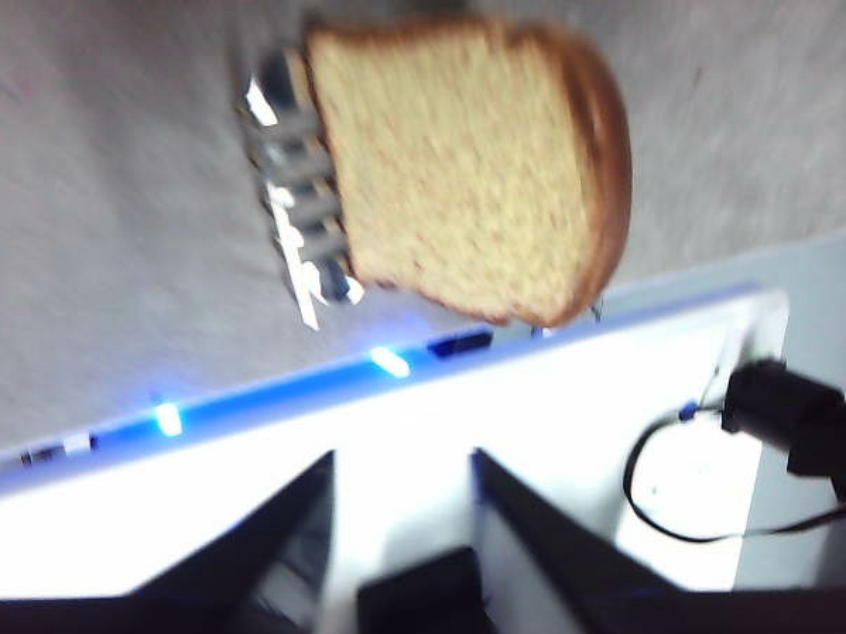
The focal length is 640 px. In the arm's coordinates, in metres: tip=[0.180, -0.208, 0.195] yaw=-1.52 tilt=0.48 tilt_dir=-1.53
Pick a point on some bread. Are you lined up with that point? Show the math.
Bread: at (476, 137)
Where the gripper would land: (204, 271)
Gap right in the image ≈ 0.079 m
Gap up in the image ≈ 0.058 m
Image right, in the arm's axes = (cos(yaw), sin(yaw)) = (cos(-1.52), sin(-1.52)) = (0.051, -0.999)
Image up, in the arm's axes = (-sin(yaw), cos(yaw)) = (0.999, 0.051)
Move = gap right × image right + gap up × image up = 0.079 × (0.051, -0.999) + 0.058 × (0.999, 0.051) = (0.062, -0.076) m
New position = tip + move = (0.180, -0.208) + (0.062, -0.076) = (0.242, -0.284) m
Distance to move = √(0.062² + (-0.076)²) = 0.098 m
Lined up (within 0.02 m)? 0.098 ≥ 0.02, so no
